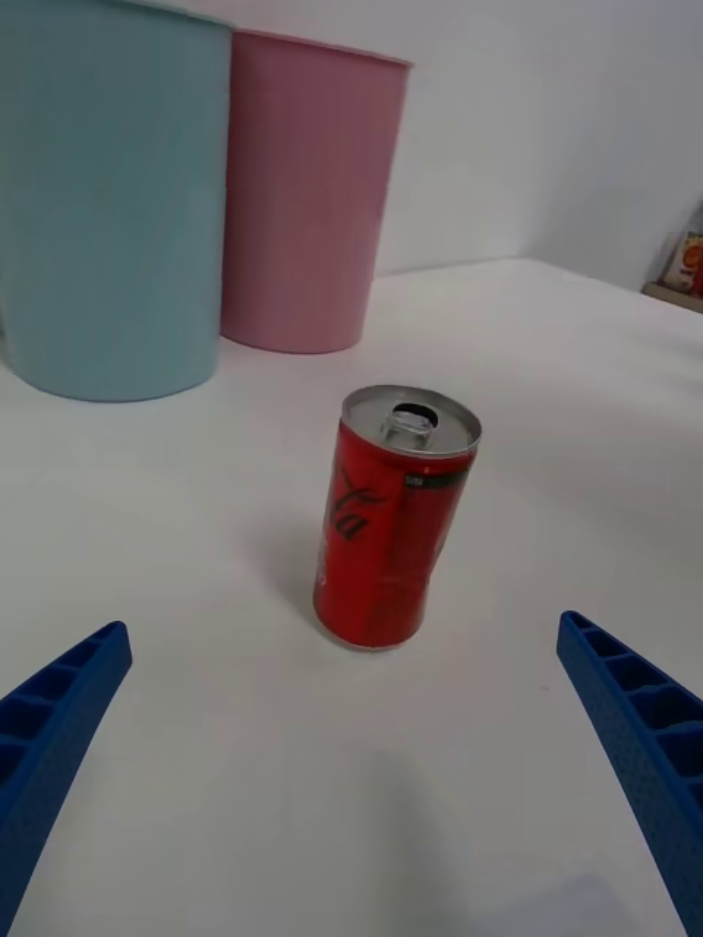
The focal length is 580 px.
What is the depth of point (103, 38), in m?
0.28
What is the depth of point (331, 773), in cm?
19.8
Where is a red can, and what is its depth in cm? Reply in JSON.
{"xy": [393, 516], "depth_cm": 20.5}
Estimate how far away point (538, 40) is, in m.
0.72
